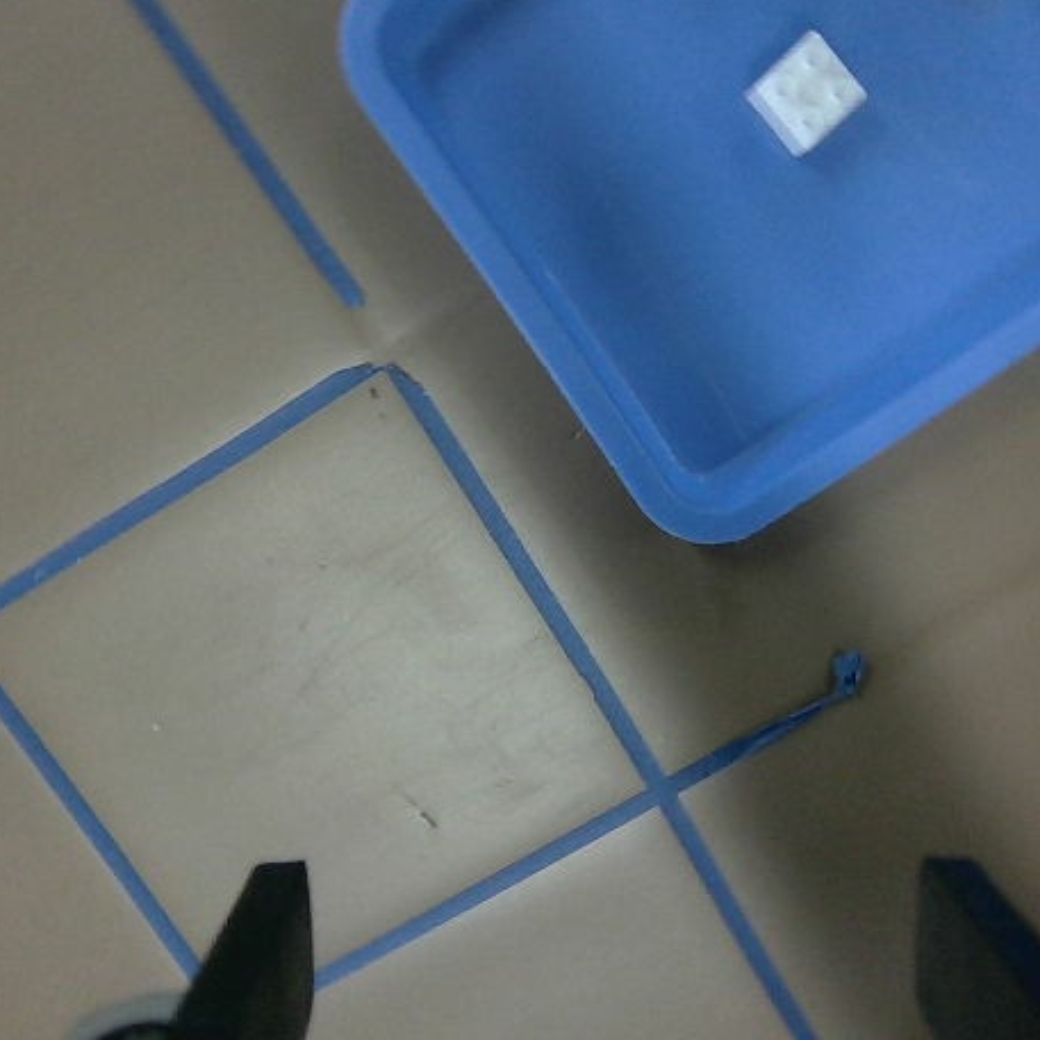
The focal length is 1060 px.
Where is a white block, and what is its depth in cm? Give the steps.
Position in the image: (809, 94)
Edges: (770, 126), (841, 62)
Apparent size = √((841 − 770)² + (126 − 62)²) = 96 px
Physical size ≈ 3.7 cm
Distance = focal length × physical size ÷ apparent size = 1060 × 3.7 ÷ 96 = 40.9 cm
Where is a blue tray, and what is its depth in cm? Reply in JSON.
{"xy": [752, 312], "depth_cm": 45.9}
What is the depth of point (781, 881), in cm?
50.9
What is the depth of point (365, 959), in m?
0.520
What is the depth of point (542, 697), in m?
0.496
